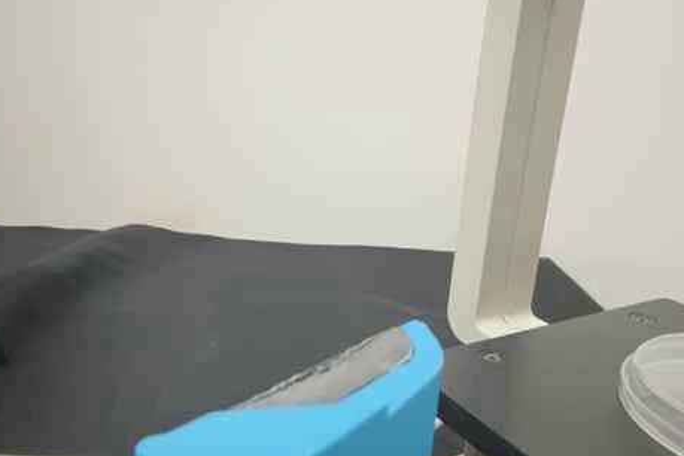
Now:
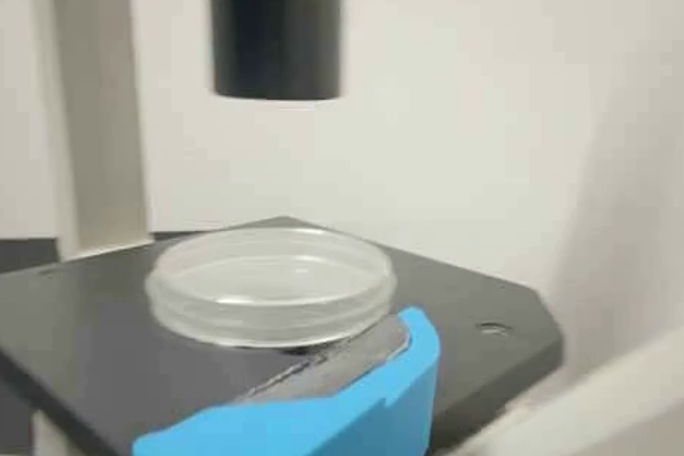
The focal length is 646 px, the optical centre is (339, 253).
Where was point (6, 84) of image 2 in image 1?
[290, 105]
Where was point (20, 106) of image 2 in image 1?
[298, 126]
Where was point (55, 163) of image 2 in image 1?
[470, 235]
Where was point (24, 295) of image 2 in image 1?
[494, 382]
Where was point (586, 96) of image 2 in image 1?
out of view
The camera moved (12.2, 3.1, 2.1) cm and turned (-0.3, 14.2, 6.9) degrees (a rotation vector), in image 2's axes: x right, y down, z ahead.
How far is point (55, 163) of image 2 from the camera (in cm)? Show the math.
Same point in image 1: (470, 235)
Lens distortion: small
With the camera's turn undone = (470, 235) rotated by (0.3, -14.2, -6.9) degrees = (305, 226)
Parallax in x = 305 - 55 = 250 px
Pixels from centre = 305 - 339 = -34 px
Depth = (focal length * move right - pixels from centre * move ahead) / parallax = (646 * 12.2 - (-34) * 2.1) / 250 = (7881.2 - (-71.4)) / 250 = 7952.6 / 250 = 31.8 cm
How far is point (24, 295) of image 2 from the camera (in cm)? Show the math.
Same point in image 1: (494, 382)
Lens distortion: small
With the camera's turn undone = (494, 382) rotated by (0.3, -14.2, -6.9) degrees = (345, 365)
Parallax in x = 345 - 24 = 321 px
Pixels from centre = 345 - 339 = 6 px
Depth = (focal length * move right - pixels from centre * move ahead) / parallax = (646 * 12.2 - 6 * 2.1) / 321 = (7881.2 - 12.6) / 321 = 7868.6 / 321 = 24.5 cm
